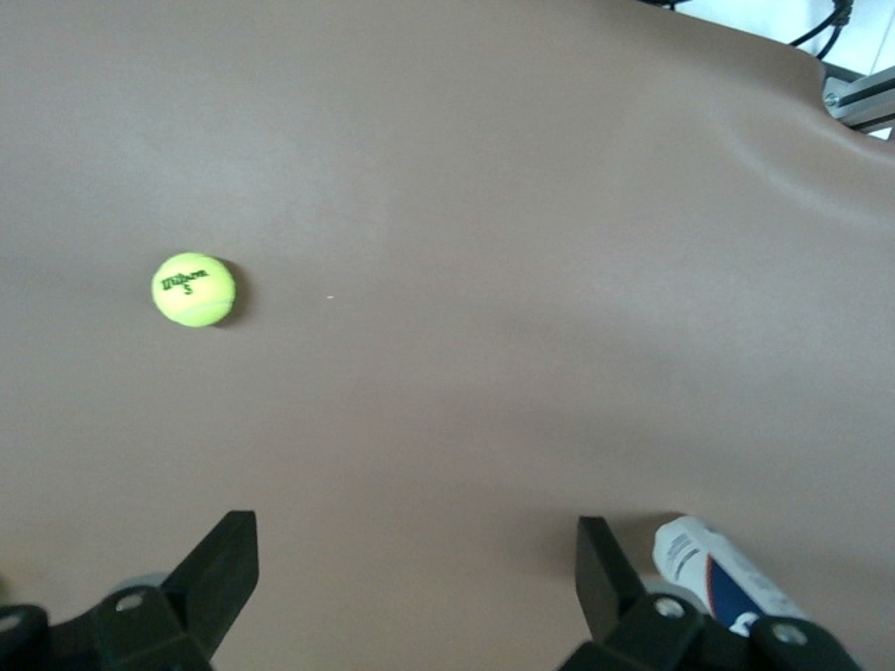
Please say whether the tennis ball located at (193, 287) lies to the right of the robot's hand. Nope.
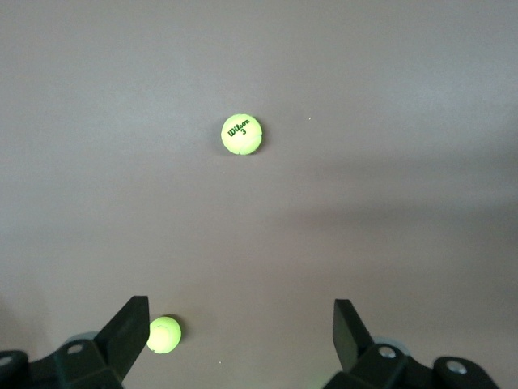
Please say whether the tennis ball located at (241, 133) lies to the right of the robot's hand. Nope.
